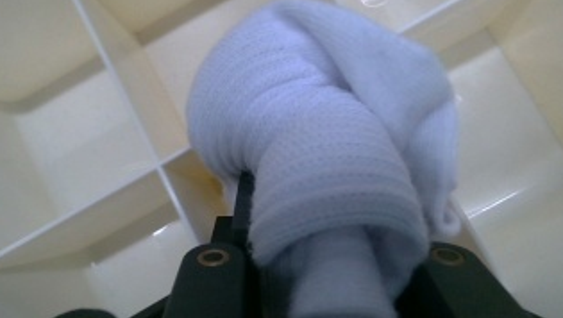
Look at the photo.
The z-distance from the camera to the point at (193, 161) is 100 mm.
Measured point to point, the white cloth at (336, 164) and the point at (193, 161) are 49 mm apart.
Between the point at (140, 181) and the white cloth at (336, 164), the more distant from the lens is the point at (140, 181).
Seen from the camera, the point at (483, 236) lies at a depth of 126 mm.
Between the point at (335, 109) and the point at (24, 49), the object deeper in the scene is the point at (24, 49).
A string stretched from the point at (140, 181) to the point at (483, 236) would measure 107 mm.
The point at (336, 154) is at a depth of 62 mm.
